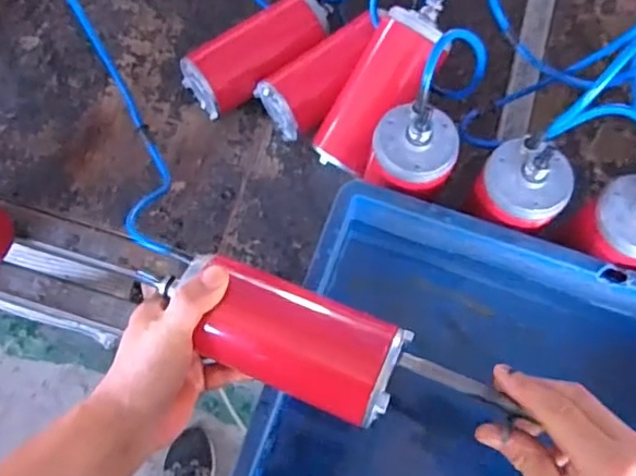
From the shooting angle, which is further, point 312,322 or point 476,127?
point 476,127

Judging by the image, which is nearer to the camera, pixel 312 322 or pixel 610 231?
pixel 312 322

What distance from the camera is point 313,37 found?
2.304ft

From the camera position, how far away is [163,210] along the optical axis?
686mm

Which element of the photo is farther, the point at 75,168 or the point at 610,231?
the point at 75,168

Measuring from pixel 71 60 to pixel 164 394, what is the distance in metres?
0.497

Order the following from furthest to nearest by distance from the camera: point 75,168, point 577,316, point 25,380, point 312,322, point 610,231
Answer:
point 25,380 > point 75,168 > point 577,316 > point 610,231 > point 312,322

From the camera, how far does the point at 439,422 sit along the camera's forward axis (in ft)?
2.046

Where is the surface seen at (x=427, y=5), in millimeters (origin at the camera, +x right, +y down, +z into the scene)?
(110, -236, 625)

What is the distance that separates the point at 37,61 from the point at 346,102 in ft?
1.300

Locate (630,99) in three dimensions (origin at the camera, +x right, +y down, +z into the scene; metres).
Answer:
(0.292, -0.130, 0.577)

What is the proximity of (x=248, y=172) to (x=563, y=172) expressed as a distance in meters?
0.346

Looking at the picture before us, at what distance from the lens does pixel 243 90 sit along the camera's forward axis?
0.697 m

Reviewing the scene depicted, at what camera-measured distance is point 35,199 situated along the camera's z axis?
27.07 inches

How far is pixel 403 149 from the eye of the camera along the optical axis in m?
0.523

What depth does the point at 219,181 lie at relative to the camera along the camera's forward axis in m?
0.706

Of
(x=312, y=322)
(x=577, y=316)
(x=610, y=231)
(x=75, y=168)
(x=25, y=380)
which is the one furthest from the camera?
(x=25, y=380)

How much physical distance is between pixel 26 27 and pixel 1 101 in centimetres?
10.9

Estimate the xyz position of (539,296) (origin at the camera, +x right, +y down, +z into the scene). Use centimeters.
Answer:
(23.1, 6.2, 64.1)

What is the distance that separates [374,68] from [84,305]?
0.400 m

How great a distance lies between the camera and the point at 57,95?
2.423ft

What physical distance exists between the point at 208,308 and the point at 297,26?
39.9cm

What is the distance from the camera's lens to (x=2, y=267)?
66.4 cm
